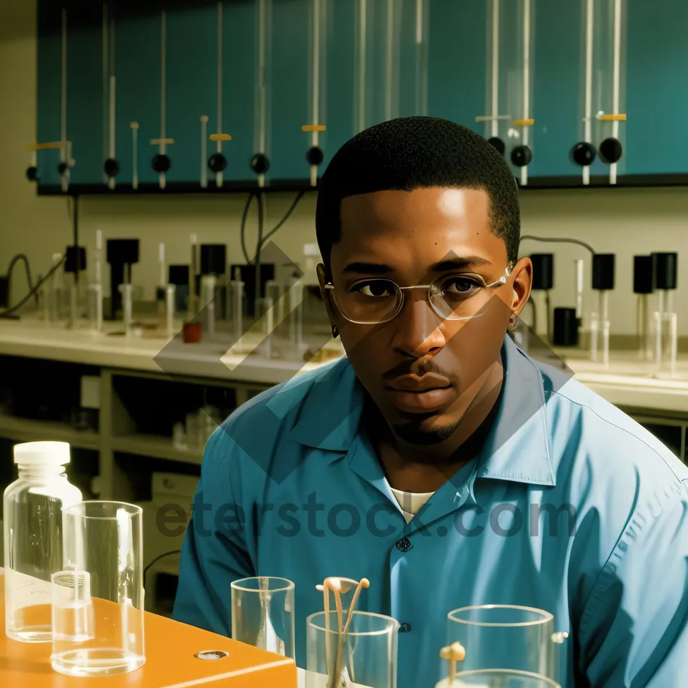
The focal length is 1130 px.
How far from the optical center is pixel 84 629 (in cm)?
84

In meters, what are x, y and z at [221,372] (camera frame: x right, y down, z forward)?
(-0.34, 0.08, 3.14)

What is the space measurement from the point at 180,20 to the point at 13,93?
42.2 inches

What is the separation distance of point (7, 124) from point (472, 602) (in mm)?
4276

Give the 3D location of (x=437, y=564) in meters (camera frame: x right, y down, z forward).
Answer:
(0.10, 0.24, 1.24)

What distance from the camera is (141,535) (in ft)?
2.86

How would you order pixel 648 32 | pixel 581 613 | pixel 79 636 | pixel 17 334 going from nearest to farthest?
pixel 79 636 < pixel 581 613 < pixel 648 32 < pixel 17 334

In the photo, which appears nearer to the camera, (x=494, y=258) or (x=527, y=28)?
(x=494, y=258)

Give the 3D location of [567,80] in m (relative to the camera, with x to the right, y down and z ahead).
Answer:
(0.65, -0.77, 3.30)

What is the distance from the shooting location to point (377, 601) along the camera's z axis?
50.0 inches

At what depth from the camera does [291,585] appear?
0.94 metres

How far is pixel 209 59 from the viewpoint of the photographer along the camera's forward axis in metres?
4.18

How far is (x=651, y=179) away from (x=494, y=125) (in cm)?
52

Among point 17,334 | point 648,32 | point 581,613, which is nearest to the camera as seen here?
point 581,613

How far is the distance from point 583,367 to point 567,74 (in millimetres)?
951

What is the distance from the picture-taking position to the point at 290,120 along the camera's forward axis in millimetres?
3948

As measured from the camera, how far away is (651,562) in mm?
1153

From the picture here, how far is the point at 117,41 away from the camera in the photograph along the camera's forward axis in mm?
4469

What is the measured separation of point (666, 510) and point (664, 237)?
2188mm

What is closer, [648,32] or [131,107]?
[648,32]

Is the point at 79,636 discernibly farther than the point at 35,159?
No

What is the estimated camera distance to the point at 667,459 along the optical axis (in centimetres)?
126

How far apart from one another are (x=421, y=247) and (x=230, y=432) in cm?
44
